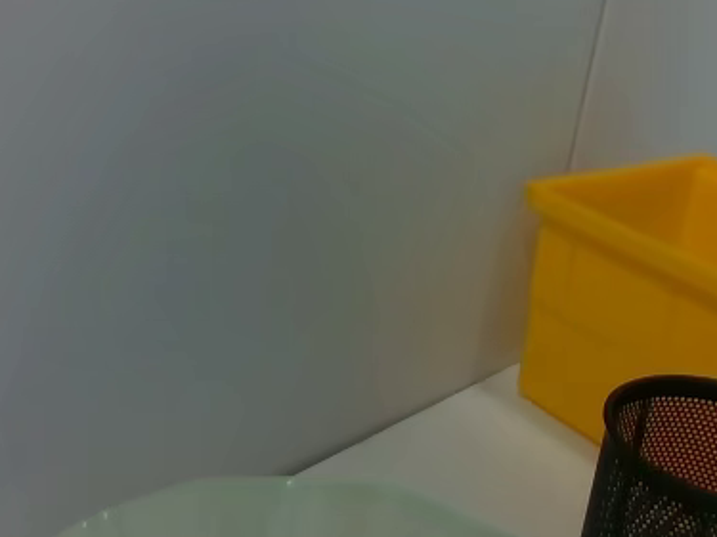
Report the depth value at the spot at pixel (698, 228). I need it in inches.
~25.7 inches
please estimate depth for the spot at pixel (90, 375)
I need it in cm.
~42.2 centimeters
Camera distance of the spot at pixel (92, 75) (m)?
~0.376 meters
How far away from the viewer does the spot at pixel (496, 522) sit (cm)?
~52.0 centimeters
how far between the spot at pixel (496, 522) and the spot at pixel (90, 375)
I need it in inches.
~7.9 inches
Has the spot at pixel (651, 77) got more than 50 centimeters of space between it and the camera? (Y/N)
Y
